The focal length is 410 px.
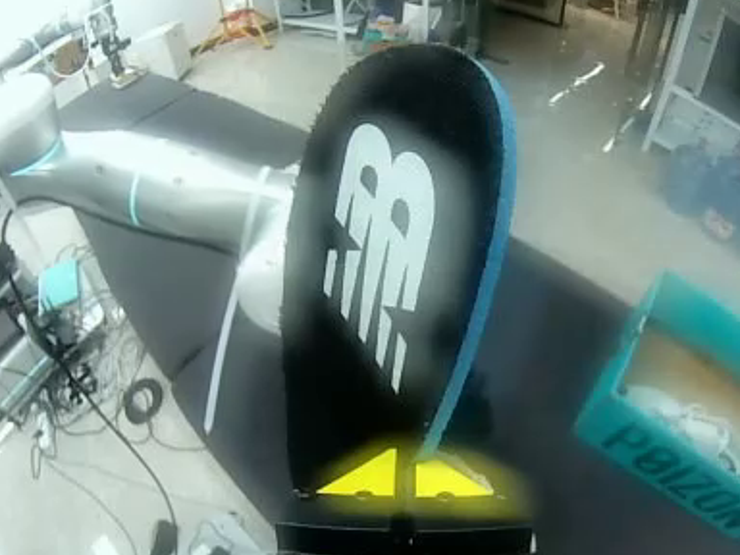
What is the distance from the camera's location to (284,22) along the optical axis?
14.210ft

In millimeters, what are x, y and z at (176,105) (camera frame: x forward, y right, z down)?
(1472, -827, -729)

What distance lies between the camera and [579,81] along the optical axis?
3.047 meters

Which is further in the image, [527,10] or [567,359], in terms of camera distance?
[527,10]

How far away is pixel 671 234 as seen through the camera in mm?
1829

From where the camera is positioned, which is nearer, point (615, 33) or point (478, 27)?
point (478, 27)

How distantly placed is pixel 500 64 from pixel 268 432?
3.730 meters

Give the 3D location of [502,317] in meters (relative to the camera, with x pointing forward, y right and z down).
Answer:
(0.700, 0.235, 0.070)

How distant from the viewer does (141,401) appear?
1470 millimetres

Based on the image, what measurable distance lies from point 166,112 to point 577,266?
1.953 m

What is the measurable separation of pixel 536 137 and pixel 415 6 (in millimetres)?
1752

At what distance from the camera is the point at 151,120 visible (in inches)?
55.93

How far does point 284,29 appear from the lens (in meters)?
4.505

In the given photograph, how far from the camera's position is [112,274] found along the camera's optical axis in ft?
2.865

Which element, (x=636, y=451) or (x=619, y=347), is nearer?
(x=636, y=451)

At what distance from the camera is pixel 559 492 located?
495 mm

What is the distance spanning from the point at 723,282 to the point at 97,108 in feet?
11.486

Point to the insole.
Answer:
(388, 263)
